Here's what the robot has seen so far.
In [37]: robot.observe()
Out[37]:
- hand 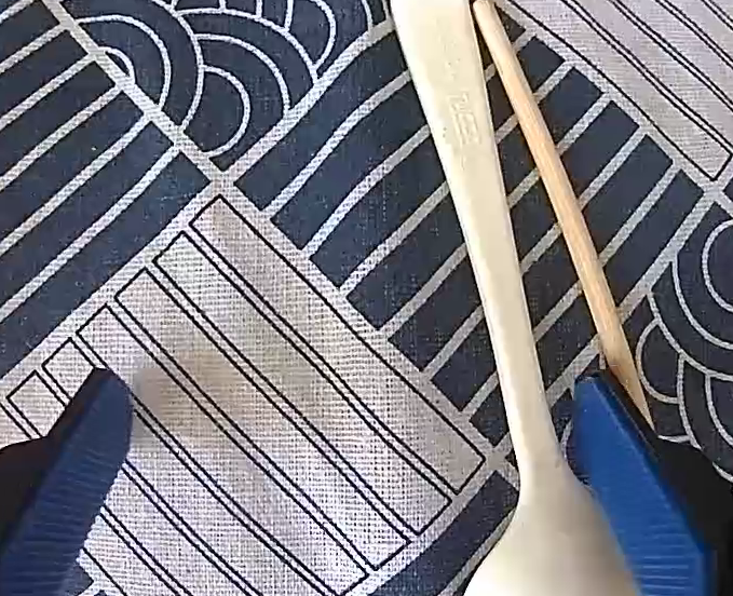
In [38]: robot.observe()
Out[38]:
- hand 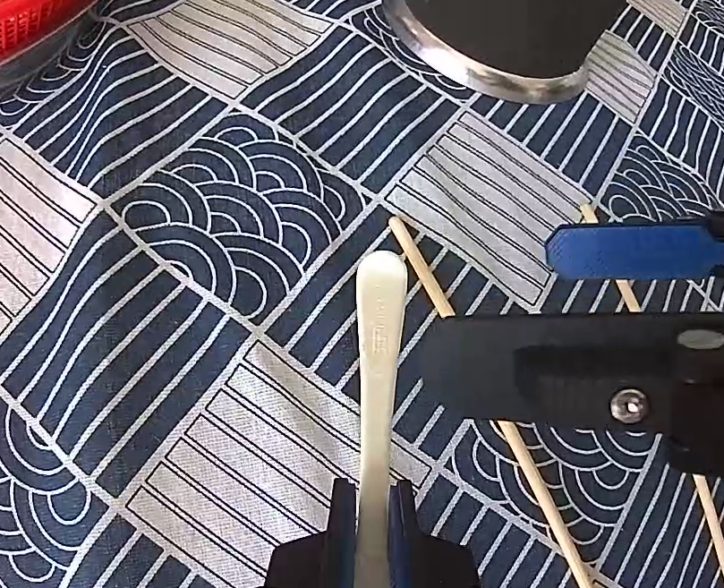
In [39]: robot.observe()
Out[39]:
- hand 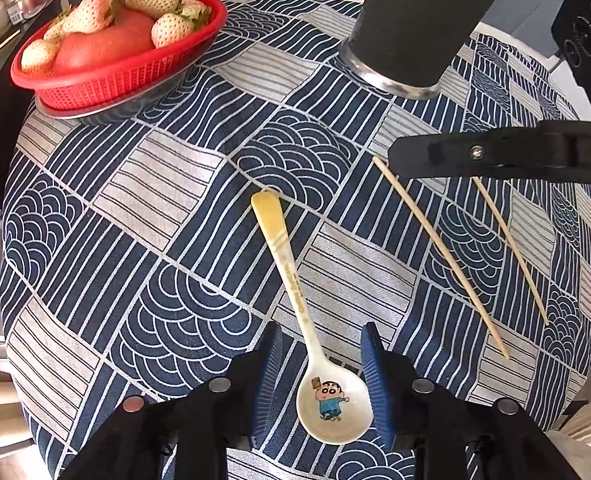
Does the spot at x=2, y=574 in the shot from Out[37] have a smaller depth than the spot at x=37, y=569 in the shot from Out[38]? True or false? true
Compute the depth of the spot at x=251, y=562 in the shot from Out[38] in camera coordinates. approximately 15 cm
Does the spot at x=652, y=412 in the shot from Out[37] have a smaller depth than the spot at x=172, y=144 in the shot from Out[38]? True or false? true
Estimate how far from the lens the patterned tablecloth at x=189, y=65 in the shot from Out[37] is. approximately 13 cm
